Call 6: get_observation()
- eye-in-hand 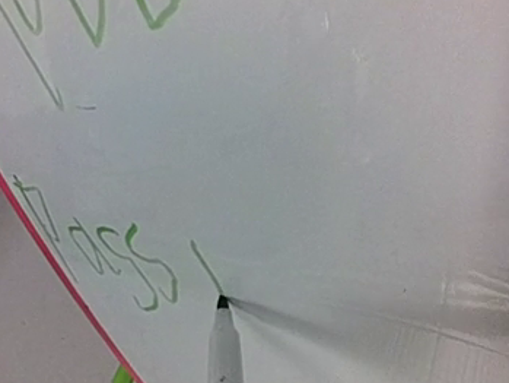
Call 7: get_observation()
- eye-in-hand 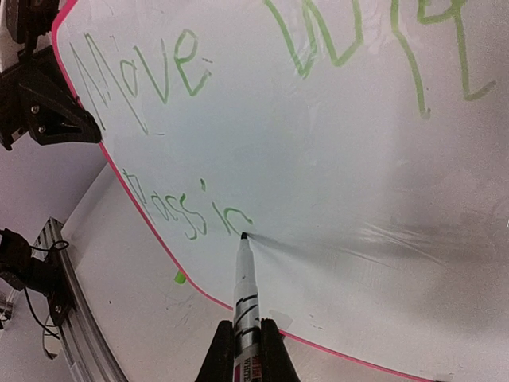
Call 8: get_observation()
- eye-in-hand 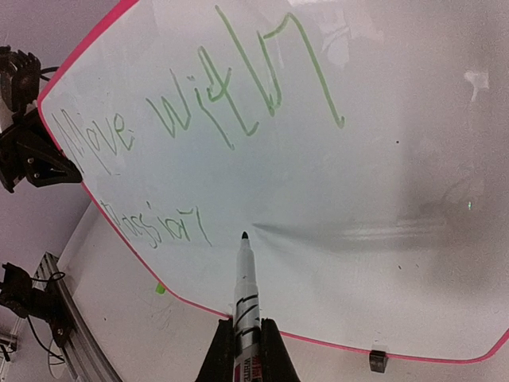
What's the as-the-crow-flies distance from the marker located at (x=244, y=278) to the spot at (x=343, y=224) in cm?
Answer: Close to 4.8 centimeters.
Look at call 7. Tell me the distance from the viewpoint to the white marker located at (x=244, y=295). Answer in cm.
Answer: It's 10.0 centimeters away.
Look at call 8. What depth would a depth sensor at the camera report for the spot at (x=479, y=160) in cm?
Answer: The camera is 6.7 centimeters from the spot at (x=479, y=160).
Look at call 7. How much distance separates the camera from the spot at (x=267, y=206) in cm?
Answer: About 11.4 centimeters from the camera.
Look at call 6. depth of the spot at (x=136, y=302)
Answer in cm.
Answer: The camera is 17.8 centimeters from the spot at (x=136, y=302).
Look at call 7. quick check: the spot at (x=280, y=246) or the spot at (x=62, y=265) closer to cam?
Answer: The spot at (x=280, y=246) is closest.
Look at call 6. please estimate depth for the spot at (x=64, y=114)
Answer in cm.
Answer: Looks like 12.5 centimeters.
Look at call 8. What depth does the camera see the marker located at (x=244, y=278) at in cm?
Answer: 11.2 centimeters or so.
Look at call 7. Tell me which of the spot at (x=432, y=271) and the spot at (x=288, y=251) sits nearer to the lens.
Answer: I'd say the spot at (x=432, y=271).
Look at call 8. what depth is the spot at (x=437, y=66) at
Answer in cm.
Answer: It's 5.8 centimeters away.
